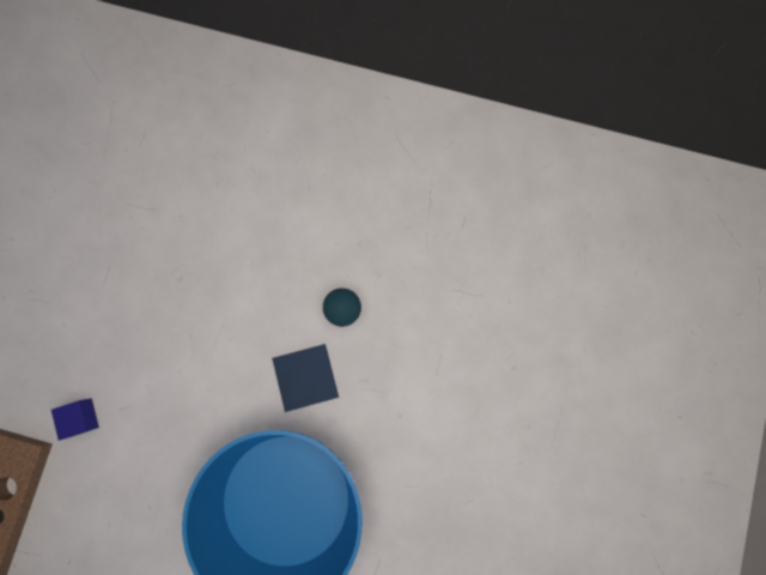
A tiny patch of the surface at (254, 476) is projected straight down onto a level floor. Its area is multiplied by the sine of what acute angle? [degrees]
90
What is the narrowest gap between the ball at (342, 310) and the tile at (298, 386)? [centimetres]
2.6
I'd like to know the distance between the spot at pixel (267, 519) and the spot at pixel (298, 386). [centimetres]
14.4
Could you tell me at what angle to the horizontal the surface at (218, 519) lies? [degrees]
77
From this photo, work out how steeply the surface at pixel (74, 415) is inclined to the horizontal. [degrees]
2
